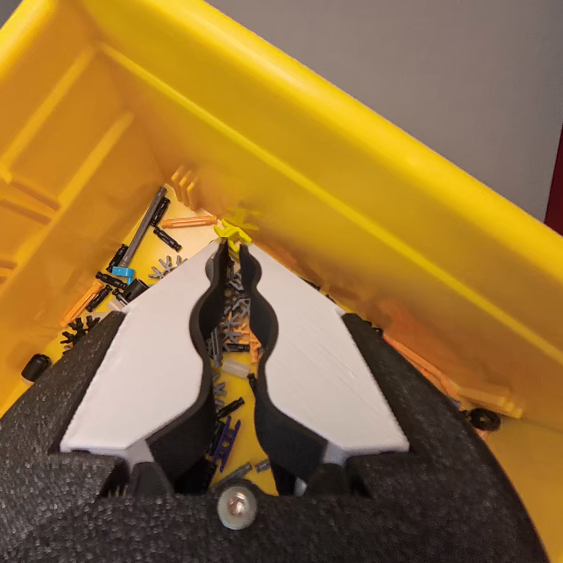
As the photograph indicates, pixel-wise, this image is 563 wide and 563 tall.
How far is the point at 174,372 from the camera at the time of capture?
0.076m

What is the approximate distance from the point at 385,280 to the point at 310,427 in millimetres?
61

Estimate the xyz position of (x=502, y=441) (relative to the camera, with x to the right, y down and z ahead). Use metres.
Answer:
(0.090, 0.067, 0.161)

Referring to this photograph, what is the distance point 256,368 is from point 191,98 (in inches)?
4.37

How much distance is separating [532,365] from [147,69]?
0.130 metres

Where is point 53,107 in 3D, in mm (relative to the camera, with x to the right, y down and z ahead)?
(-59, -45, 83)

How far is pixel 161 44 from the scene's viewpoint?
0.235 feet

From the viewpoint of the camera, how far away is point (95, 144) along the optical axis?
4.14 inches

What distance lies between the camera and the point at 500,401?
14.9 cm

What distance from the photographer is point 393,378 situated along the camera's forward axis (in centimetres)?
8.1

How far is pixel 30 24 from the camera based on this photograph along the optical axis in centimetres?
6.8

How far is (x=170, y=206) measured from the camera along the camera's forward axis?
159 mm

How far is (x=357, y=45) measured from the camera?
0.576 feet

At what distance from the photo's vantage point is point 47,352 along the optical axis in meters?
0.144

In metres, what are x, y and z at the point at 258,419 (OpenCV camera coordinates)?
(-0.006, 0.031, 0.078)
